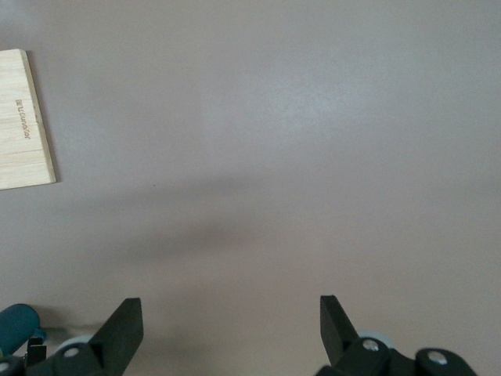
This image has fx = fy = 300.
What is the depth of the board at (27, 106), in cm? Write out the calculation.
Real size ≈ 22.3 cm
Endpoints: (27, 59), (27, 186)
Size in pixels = 186 − 59 = 127 px
Depth = focal length × real size / size in pixels = 300 × 22.3 / 127 = 52.7 cm
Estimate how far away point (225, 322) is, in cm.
62.1
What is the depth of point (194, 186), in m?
0.571
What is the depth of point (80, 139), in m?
0.559
